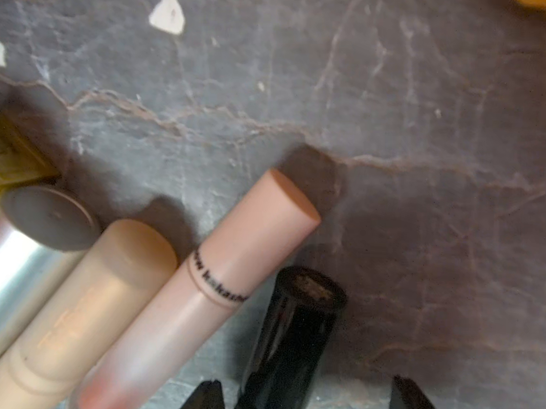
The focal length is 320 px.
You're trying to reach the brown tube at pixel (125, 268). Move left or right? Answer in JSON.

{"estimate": "left"}

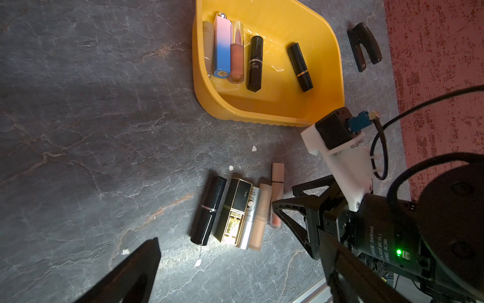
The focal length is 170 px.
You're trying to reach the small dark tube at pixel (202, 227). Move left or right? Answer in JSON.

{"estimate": "left"}

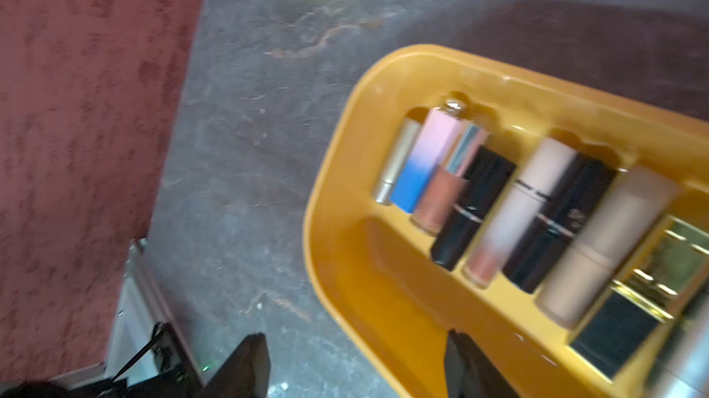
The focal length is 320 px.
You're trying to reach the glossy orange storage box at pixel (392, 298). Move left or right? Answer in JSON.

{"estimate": "right"}

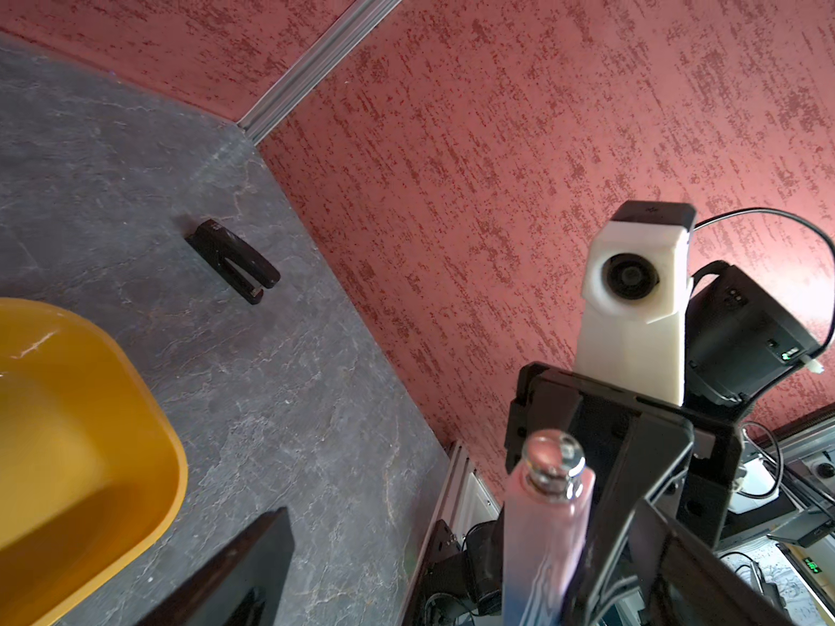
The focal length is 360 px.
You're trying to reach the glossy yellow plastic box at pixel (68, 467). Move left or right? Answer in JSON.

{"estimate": "left"}

